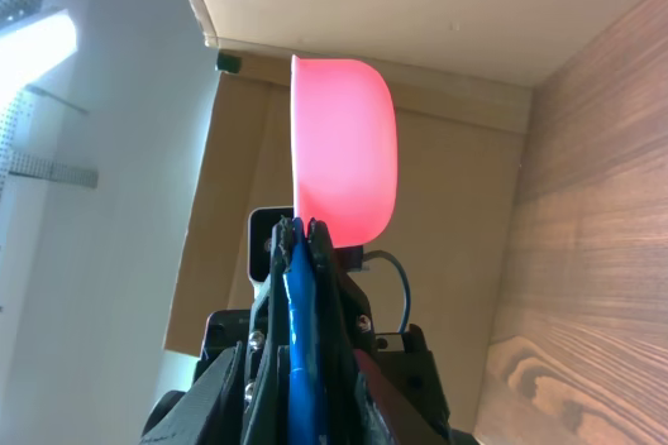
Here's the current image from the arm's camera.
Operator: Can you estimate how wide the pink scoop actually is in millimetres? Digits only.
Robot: 35
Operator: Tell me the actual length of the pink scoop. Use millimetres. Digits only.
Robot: 65
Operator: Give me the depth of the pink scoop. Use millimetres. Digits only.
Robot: 136
